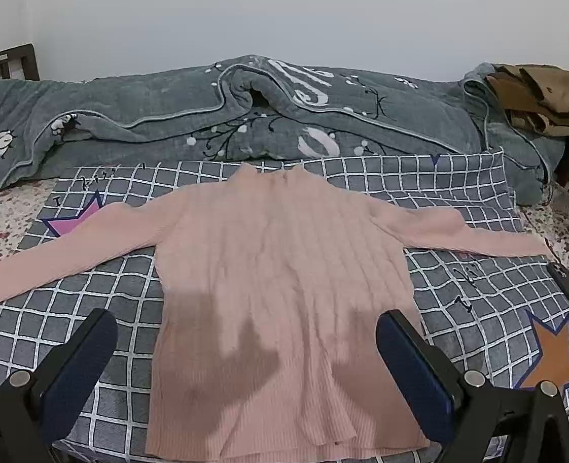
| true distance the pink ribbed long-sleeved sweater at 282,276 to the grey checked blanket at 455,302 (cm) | 23.9 |
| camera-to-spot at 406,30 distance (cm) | 82.0 |
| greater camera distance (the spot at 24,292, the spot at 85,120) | spot at 85,120 |
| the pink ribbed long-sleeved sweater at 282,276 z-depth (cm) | 38.9 |
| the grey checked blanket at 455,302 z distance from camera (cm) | 37.0 |
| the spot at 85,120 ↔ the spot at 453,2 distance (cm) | 118.1 |
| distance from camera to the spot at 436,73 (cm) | 89.5 |
